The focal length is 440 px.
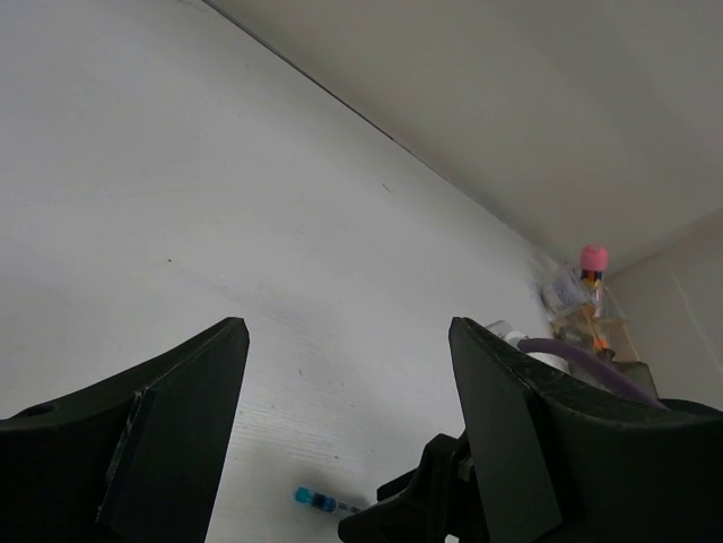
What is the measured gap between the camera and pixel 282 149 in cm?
48.6

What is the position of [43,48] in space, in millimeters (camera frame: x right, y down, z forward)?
(-256, -183, 349)

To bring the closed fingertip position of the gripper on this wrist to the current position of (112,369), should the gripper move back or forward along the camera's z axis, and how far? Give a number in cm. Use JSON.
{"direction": "forward", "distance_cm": 12.2}

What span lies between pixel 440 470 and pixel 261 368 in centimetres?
16.5

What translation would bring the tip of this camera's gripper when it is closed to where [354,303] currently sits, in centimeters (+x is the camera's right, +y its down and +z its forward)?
(-0.5, 1.0, 29.4)

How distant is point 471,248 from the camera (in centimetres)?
67.3

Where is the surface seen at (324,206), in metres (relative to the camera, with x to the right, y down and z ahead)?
(-0.044, -0.078, 0.487)

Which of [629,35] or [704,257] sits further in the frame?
[704,257]

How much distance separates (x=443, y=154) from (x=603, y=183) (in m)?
0.290

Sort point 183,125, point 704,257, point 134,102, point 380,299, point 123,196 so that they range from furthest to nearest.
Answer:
point 704,257, point 380,299, point 183,125, point 134,102, point 123,196

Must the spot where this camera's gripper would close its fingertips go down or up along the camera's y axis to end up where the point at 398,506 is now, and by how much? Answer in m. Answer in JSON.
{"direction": "down", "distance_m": 0.117}

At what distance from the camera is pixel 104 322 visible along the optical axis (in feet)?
0.922

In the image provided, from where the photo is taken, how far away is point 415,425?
41.8 cm

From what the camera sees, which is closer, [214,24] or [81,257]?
[81,257]

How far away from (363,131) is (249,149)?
0.737 ft

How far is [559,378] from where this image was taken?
9.3 centimetres

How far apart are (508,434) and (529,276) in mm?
720

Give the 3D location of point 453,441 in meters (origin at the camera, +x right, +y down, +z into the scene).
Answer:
(0.048, 0.089, 0.240)

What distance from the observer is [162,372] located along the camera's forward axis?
9.4cm

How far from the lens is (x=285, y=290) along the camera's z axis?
392mm

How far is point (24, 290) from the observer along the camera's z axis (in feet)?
0.855

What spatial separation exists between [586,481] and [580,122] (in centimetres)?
72.1

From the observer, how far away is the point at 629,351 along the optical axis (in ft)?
2.472

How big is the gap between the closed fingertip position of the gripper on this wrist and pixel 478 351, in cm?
4.8

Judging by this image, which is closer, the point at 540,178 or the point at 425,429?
the point at 425,429

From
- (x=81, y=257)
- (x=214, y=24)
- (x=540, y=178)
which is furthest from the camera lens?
(x=540, y=178)

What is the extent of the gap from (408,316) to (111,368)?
302mm
